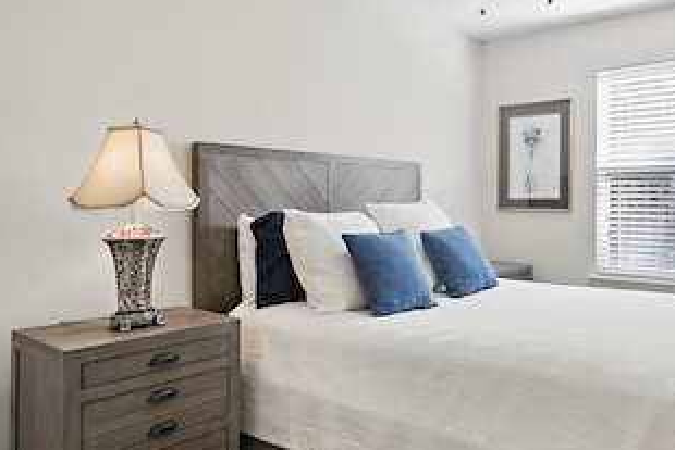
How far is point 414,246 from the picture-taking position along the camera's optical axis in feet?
10.2

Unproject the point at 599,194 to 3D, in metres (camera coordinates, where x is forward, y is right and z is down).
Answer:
(4.04, 1.99, -0.23)

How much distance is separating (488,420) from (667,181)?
2773mm

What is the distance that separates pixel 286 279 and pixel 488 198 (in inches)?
97.2

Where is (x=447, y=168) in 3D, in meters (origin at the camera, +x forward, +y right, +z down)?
(4.49, 0.91, -0.46)

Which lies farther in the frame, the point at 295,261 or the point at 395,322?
the point at 295,261

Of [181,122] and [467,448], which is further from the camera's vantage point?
[181,122]

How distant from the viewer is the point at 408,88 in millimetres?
4135

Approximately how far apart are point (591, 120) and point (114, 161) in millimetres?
3318

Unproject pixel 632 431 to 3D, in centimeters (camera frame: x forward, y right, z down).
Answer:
(148, 81, 57)

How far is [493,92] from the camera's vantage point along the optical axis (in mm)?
4706

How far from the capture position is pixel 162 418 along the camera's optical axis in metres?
2.24

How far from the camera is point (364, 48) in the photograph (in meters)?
3.80

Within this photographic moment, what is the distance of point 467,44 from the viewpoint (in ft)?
15.2

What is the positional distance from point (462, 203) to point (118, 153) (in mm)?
2994

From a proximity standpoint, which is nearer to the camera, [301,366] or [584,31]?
[301,366]

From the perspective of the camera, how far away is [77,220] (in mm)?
2594

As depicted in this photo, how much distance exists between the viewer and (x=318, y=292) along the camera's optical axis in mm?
2683

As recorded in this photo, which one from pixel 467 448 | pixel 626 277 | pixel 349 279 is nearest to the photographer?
pixel 467 448

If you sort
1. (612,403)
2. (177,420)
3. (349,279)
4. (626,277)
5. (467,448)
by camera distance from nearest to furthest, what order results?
(612,403), (467,448), (177,420), (349,279), (626,277)

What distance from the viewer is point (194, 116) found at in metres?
2.96

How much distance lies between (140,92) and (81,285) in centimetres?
89

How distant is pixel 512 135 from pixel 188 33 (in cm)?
274
